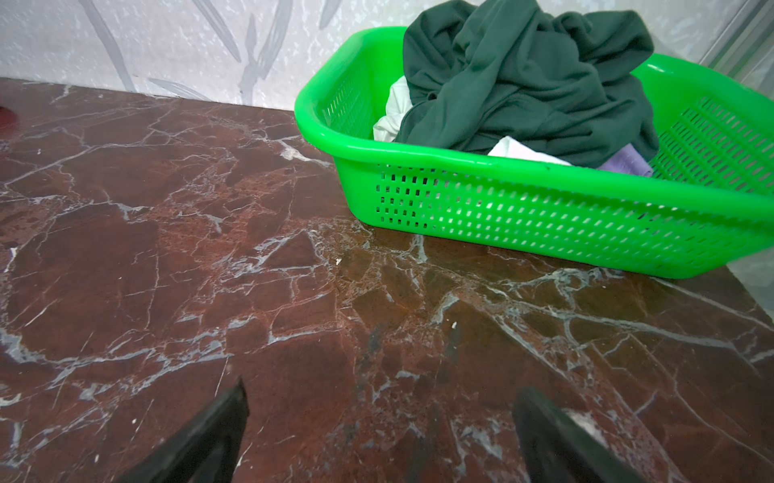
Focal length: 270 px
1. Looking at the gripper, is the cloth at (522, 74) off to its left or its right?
right
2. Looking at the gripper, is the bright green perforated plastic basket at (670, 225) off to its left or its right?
right
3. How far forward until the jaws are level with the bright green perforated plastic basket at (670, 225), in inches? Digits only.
3.8
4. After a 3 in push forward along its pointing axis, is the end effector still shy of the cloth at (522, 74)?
Yes
